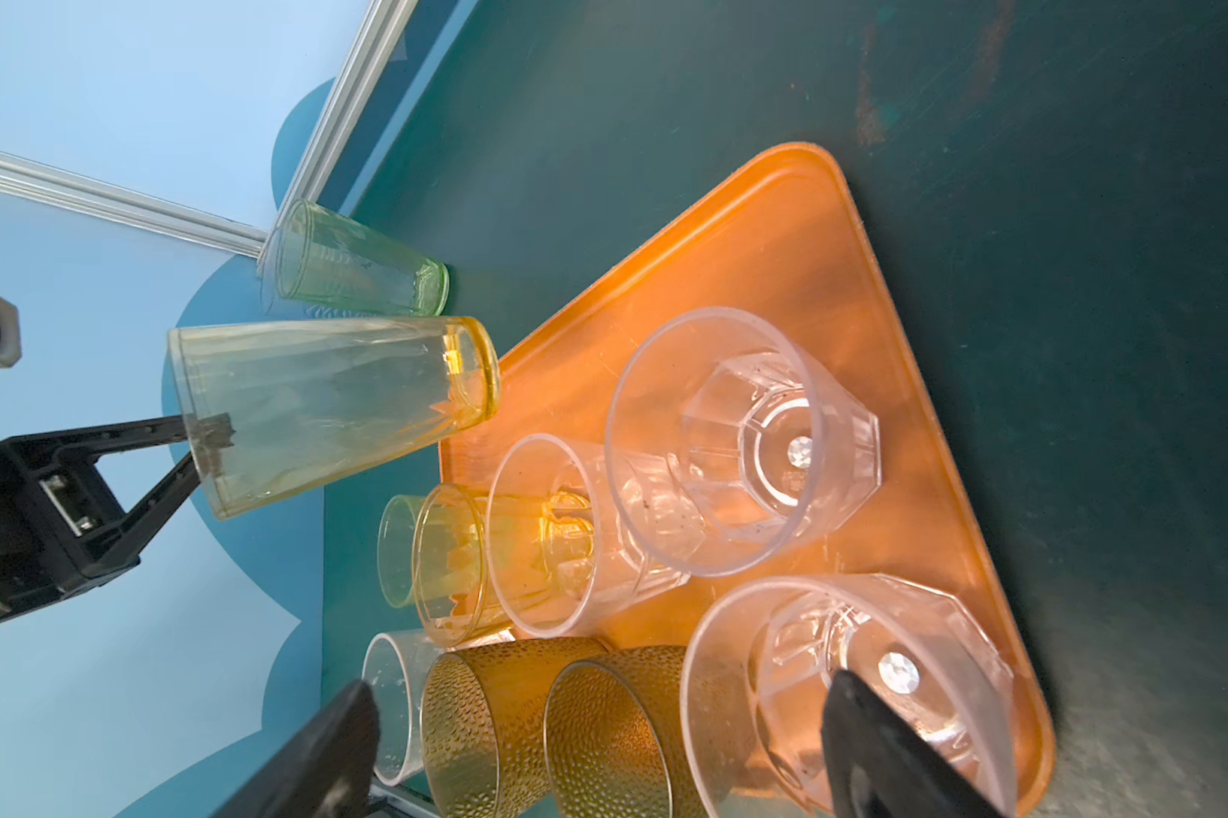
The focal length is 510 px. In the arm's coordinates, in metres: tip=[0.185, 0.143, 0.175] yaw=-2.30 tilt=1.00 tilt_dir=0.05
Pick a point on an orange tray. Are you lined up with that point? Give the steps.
Orange tray: pixel (766, 249)
Going straight down, the gripper lands at: (888, 596)
Gap right in the image ~ -0.041 m
Gap up in the image ~ 0.157 m
Image right, in the arm's axes = (cos(yaw), sin(yaw)) = (cos(-2.30), sin(-2.30)) = (-0.666, -0.746)
Image up, in the arm's axes = (-sin(yaw), cos(yaw)) = (0.746, -0.666)
Move = gap right * image right + gap up * image up = -0.041 * (-0.666, -0.746) + 0.157 * (0.746, -0.666) = (0.144, -0.074) m
New position = tip + move = (0.185, 0.143) + (0.144, -0.074) = (0.329, 0.069) m
Length of the move = sqrt(0.144**2 + (-0.074)**2) = 0.162 m
Lined up (within 0.02 m)? 0.162 >= 0.02, so no
